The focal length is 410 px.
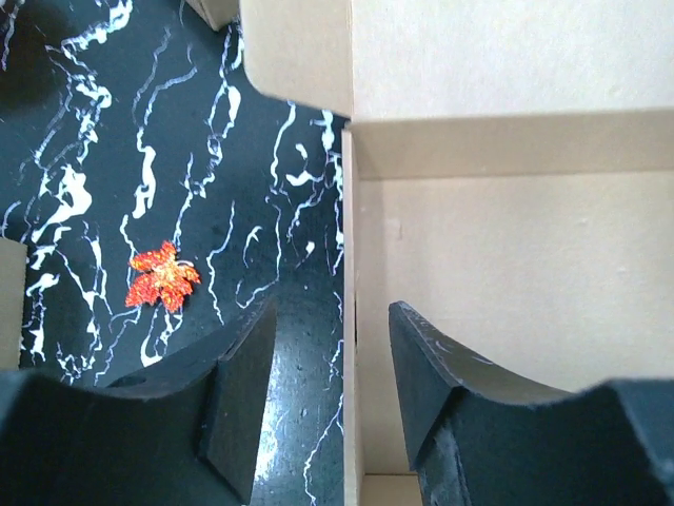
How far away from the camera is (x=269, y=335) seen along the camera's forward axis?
13.1 cm

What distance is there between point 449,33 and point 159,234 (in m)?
0.213

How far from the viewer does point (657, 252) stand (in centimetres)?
24.5

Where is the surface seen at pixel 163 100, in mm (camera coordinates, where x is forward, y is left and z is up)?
(297, 128, 114)

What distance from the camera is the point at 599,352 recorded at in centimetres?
23.5

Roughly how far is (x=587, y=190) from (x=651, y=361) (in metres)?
0.107

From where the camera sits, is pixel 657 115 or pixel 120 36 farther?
pixel 120 36

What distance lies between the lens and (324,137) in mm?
281

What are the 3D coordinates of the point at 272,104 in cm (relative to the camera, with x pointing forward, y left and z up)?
(29.0, 4.7, 10.7)

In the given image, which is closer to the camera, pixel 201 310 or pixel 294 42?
pixel 294 42

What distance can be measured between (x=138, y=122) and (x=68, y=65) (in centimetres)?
8.0

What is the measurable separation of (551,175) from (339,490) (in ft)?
0.761

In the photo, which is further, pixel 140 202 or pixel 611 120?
pixel 140 202

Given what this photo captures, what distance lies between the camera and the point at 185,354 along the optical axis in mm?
87

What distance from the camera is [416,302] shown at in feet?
0.821

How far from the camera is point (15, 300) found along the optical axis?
26.5cm

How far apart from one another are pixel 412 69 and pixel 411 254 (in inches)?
4.19

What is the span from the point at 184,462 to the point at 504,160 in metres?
0.239

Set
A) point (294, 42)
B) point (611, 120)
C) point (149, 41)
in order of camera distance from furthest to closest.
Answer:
1. point (149, 41)
2. point (611, 120)
3. point (294, 42)

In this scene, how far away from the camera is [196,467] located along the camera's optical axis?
0.072 metres

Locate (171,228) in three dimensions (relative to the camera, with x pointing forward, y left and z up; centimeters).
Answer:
(27.5, 11.3, 1.9)

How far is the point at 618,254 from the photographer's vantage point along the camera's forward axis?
0.247 metres

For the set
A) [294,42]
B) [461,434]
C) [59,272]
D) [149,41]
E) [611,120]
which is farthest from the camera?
[149,41]
